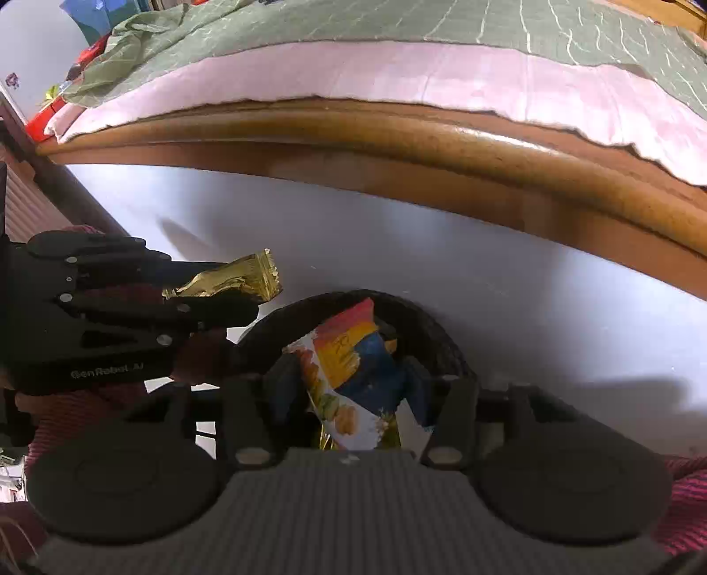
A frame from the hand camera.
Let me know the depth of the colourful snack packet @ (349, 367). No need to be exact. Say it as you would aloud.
Twelve centimetres

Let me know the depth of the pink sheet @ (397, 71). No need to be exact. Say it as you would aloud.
Thirteen centimetres

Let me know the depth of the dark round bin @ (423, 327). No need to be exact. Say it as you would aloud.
Thirty-two centimetres

